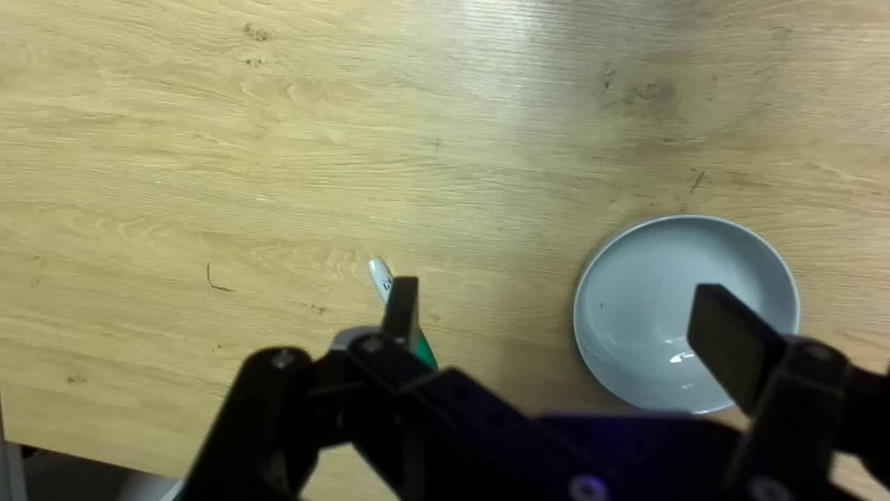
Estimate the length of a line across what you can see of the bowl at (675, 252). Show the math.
Real size ≈ 18.1 cm
Edges: (608, 388), (752, 232)
Size in pixels = √((752 - 608)² + (388 - 232)²) = 212 px
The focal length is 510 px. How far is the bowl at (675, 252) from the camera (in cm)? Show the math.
Distance = focal length × real size / size in pixels = 510 × 18.1 / 212 = 43.5 cm
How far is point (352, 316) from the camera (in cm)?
55.1
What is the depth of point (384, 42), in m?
0.47
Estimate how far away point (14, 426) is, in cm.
67.5
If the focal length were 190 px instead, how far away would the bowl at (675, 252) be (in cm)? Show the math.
Distance = focal length × real size / size in pixels = 190 × 18.1 / 212 = 16.2 cm
